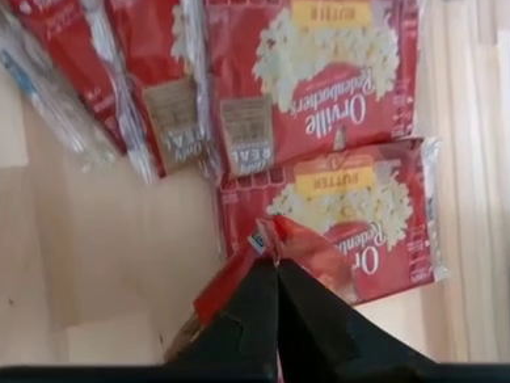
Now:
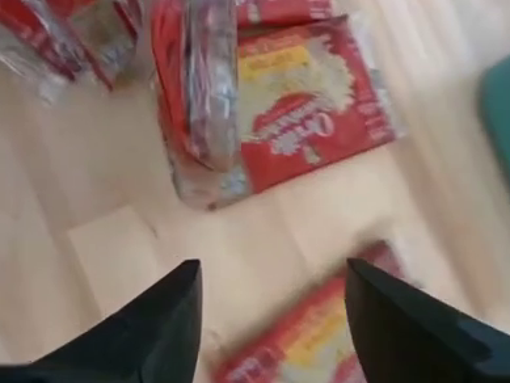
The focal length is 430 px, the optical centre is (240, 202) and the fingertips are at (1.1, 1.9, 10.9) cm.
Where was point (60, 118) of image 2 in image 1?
[96, 191]
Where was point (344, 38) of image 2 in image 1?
[413, 165]
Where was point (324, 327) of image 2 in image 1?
out of view
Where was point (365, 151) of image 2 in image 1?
[399, 292]
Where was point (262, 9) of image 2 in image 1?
[347, 136]
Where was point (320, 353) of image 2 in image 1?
out of view
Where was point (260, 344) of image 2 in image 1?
out of view
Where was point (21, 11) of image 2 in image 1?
[95, 69]
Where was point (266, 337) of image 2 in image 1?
out of view
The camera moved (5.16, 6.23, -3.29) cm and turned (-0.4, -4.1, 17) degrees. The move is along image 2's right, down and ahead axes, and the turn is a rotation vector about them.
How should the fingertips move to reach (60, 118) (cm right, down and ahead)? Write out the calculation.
Same point in image 1: (96, 191)
Lens distortion: small
With the camera's turn undone = (96, 191) rotated by (0.4, 4.1, -17) degrees = (132, 226)
Parallax in y = 226 − 118 = 108 px
Pixels from centre = 226 − 202 = 24 px
Depth = (focal length × move down − pixels from centre × move ahead) ÷ parallax = (430 × 6.23 − 24 × (-3.29)) ÷ 108 = (2678.9 − (-78.96)) ÷ 108 = 2757.86 ÷ 108 = 25.5 cm
Right of the camera = (x − centre x) × depth ÷ focal length = (60 − 240) × 25.5 ÷ 430 = -10.7 cm
Down from the camera = (y − centre y) × depth ÷ focal length = (118 − 202) × 25.5 ÷ 430 = -5.0 cm
Offset = (right, down, depth) − fingertips = (-10.7, -5.0, 25.5) − (1.1, 1.9, 10.9) = (-11.8, -6.9, 14.6) cm
Is that point where the fingertips would close? no
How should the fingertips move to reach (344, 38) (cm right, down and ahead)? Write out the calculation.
Same point in image 1: (413, 165)
Lens distortion: small
With the camera's turn undone = (413, 165) rotated by (0.4, 4.1, -17) degrees = (430, 106)
Parallax in x = 430 − 344 = 86 px
Pixels from centre = 430 − 240 = 190 px
Depth = (focal length × move right − pixels from centre × move ahead) ÷ parallax = (430 × 5.16 − 190 × (-3.29)) ÷ 86 = (2218.8 − (-625.1)) ÷ 86 = 2843.9 ÷ 86 = 33.1 cm
Right of the camera = (x − centre x) × depth ÷ focal length = (344 − 240) × 33.1 ÷ 430 = 8.0 cm
Down from the camera = (y − centre y) × depth ÷ focal length = (38 − 202) × 33.1 ÷ 430 = -12.6 cm
Offset = (right, down, depth) − fingertips = (8.0, -12.6, 33.1) − (1.1, 1.9, 10.9) = (6.9, -14.5, 22.2) cm
Is that point where the fingertips would close? no
